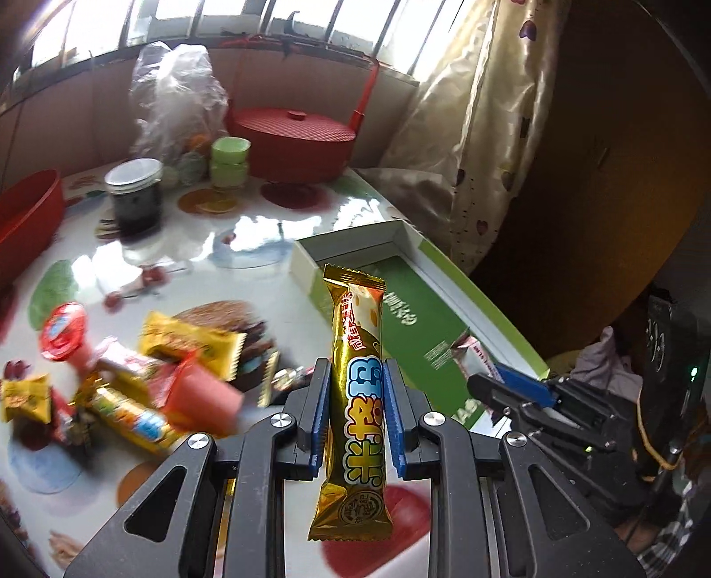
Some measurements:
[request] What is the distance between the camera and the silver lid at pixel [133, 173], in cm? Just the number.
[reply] 20.0
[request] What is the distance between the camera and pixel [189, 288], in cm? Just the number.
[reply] 20.8
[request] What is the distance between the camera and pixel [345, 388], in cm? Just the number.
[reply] 10.4
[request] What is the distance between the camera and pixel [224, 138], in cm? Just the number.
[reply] 28.9
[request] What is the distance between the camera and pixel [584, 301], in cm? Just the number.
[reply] 67.3
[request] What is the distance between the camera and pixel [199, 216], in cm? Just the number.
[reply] 27.1
